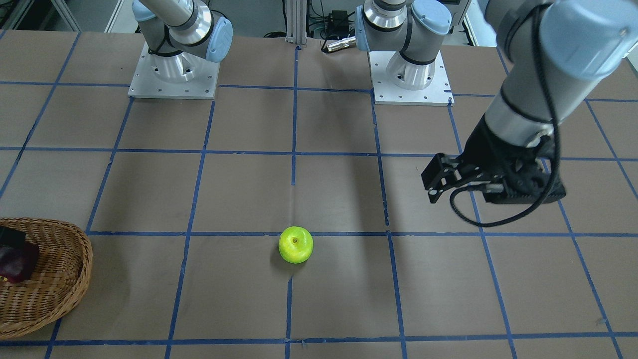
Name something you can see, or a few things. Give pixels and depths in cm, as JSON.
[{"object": "aluminium frame post", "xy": [296, 10], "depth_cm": 108.8}, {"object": "silver metal cylinder", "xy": [344, 43], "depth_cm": 117.9}]
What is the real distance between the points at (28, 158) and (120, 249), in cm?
39.0
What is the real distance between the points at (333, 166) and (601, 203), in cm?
73.3
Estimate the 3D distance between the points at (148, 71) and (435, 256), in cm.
100.1
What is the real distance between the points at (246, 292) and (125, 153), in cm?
51.7
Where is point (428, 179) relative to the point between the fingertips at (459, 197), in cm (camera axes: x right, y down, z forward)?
-6.6, -2.9, -5.1
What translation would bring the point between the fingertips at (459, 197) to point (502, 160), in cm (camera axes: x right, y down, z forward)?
-0.5, -5.1, -14.1
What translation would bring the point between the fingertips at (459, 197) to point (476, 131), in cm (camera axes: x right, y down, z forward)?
-2.9, -8.9, -12.6
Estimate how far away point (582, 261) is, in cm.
85.6
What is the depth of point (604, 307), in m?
0.800
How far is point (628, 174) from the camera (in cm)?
98.9
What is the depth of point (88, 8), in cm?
254.5
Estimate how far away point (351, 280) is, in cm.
80.1
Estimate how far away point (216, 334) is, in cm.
73.4
